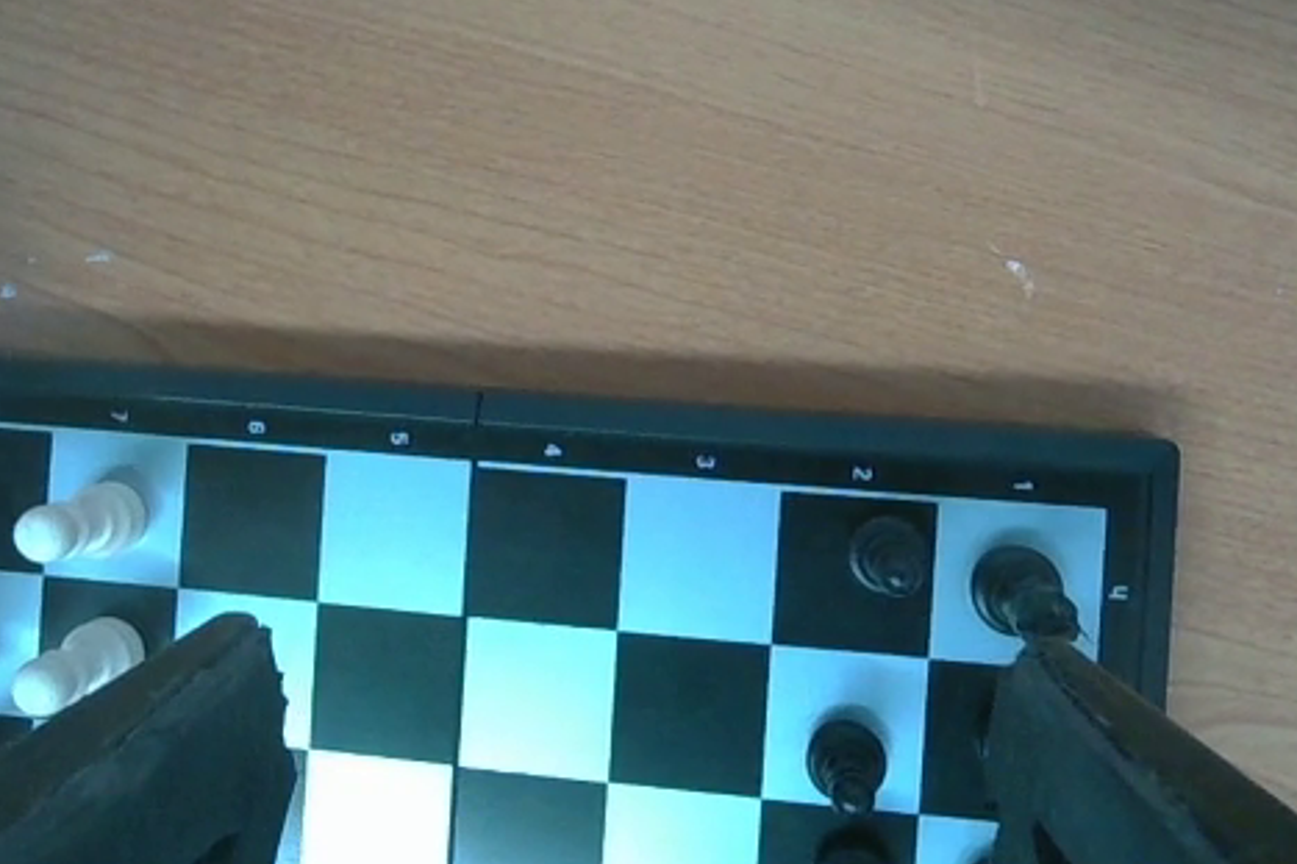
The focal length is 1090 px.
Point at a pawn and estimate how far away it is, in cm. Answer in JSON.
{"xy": [98, 651], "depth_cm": 22.5}
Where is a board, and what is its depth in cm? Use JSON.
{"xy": [567, 623], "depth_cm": 22.6}
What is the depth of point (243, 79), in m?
0.252
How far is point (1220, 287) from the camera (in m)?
0.229
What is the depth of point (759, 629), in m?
0.222
